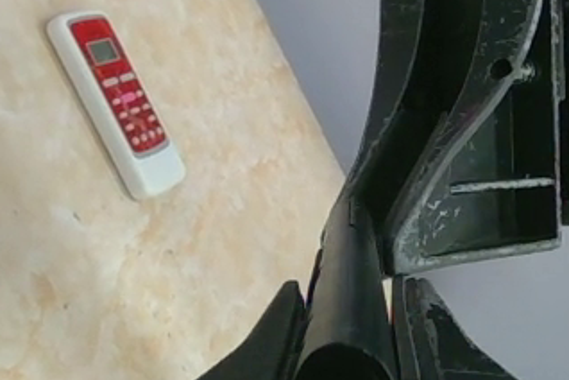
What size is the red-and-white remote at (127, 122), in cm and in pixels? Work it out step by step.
Real span ≈ 13.2 cm
Edge pixels: (71, 14), (163, 190)
Apparent span = √((163 − 71)² + (190 − 14)²) = 199 px
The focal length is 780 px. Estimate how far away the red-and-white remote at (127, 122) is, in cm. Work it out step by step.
Depth = focal length × real span / apparent span = 780 × 13.2 / 199 = 51.7 cm
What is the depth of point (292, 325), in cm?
12.1
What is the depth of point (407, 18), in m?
0.295
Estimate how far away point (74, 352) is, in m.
0.442
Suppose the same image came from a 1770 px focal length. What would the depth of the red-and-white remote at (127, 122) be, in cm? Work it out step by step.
Depth = focal length × real span / apparent span = 1770 × 13.2 / 199 = 117.4 cm
